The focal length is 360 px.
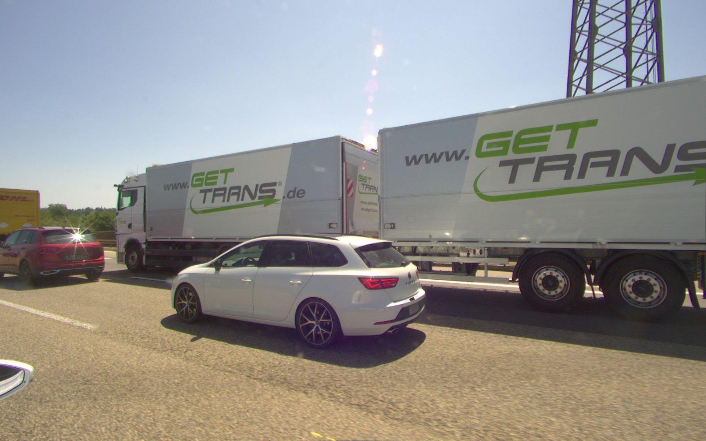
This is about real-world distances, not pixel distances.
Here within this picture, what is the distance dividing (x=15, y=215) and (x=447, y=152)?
89.8ft

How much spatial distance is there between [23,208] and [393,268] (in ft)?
91.9

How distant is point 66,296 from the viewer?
8.30 meters

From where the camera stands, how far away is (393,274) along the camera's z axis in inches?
180

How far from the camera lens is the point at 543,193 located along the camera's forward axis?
252 inches

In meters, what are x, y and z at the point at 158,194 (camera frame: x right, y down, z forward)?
(-6.71, -1.09, 12.41)

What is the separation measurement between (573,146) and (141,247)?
1344 centimetres

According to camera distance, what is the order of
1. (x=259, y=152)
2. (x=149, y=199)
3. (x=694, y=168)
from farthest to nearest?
(x=149, y=199)
(x=259, y=152)
(x=694, y=168)

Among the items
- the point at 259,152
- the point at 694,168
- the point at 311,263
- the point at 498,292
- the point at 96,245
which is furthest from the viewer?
the point at 96,245

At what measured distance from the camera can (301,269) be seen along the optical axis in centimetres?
486

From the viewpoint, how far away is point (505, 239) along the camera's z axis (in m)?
6.97

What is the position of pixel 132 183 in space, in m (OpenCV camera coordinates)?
(-8.22, -1.57, 13.47)

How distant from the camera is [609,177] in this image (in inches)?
232

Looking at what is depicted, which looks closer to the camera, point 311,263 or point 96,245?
point 311,263

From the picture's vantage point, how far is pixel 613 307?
6.89 m

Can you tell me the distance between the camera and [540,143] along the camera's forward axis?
21.1 ft

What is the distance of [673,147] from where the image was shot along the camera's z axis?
18.1ft

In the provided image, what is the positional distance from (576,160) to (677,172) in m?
1.34

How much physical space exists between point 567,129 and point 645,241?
212cm

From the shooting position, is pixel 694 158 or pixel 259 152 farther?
pixel 259 152

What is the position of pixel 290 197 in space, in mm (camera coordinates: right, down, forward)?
(-1644, -736, 9462)

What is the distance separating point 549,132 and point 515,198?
1.23 metres

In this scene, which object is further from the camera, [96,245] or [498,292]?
[96,245]
